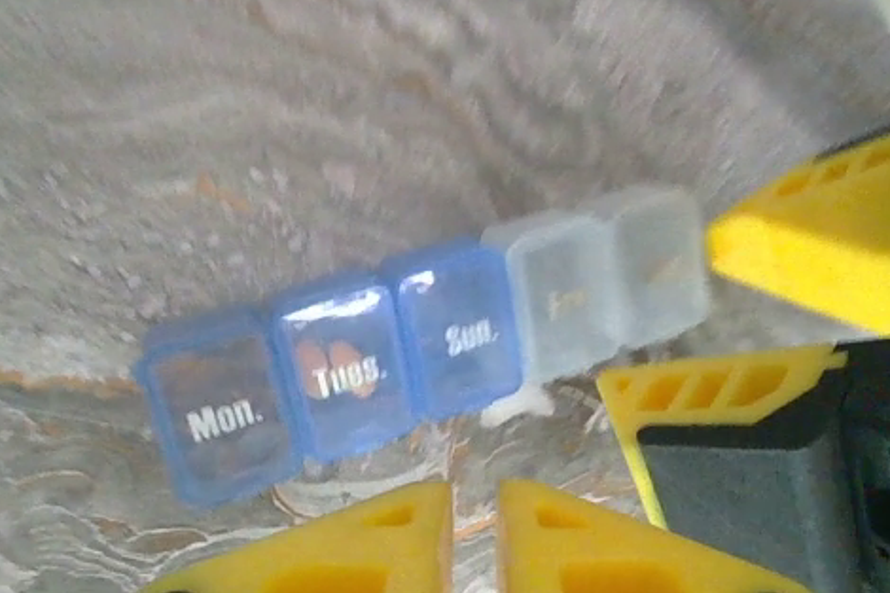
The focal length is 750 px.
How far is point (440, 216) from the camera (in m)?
0.207
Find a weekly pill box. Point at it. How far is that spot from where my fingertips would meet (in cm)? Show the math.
Where the fingertips would meet: at (474, 521), depth ≈ 9.3 cm
Weekly pill box: at (415, 345), depth ≈ 17.7 cm
Forward = object depth - fingertip depth = 17.7 - 9.3 = 8.4 cm
Right of the fingertips ≈ -1.3 cm
Down from the fingertips ≈ -1.0 cm
Straight-line distance = √(forward² + right² + down²) = √(8.4² + (-1.3)² + (-1.0)²) = 8.6 cm
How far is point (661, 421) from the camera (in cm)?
14.1
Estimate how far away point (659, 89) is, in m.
0.234
